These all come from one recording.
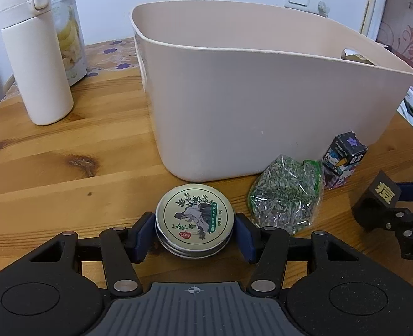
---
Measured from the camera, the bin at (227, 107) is 12.9 centimetres away.
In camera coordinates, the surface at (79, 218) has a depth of 16.4 centimetres.
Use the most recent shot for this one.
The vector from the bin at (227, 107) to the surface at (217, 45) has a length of 20.3 centimetres.
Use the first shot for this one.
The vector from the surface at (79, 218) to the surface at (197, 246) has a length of 10.3 centimetres.
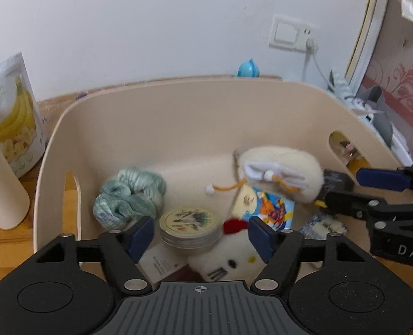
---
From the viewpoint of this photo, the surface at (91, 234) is 17.0 centimetres away.
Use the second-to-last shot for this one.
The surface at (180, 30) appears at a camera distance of 25.5 centimetres.
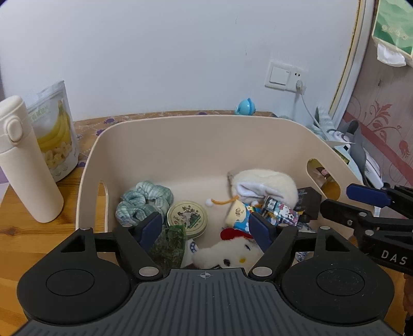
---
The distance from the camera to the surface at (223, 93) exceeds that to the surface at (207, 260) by 34.3 centimetres.
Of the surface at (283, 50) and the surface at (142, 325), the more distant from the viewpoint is the surface at (283, 50).
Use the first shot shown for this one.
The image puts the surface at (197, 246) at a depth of 12.8 centimetres.
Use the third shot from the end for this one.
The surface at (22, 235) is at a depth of 14.4 centimetres.
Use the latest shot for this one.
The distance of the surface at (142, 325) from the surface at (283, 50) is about 64.3 centimetres.
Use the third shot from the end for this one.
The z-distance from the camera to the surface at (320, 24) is 28.1 centimetres.
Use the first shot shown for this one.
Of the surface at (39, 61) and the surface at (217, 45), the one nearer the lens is the surface at (39, 61).
